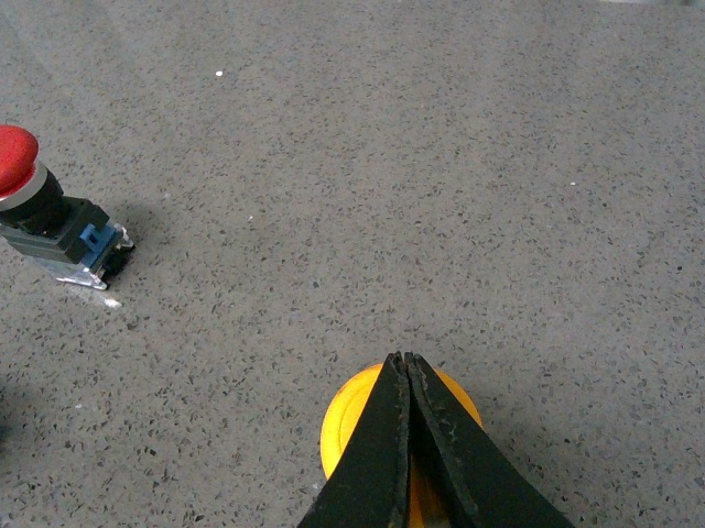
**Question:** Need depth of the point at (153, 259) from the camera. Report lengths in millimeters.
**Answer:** The point at (153, 259) sits about 234mm away.

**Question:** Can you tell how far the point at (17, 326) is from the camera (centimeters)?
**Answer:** Looks like 21.9cm.

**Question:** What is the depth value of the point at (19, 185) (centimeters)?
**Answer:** Roughly 16.9cm.

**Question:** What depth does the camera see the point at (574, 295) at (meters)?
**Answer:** The depth is 0.199m.

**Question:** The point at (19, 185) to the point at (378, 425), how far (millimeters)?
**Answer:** Best guess: 175mm.

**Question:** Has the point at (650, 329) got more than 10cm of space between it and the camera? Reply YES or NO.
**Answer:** YES

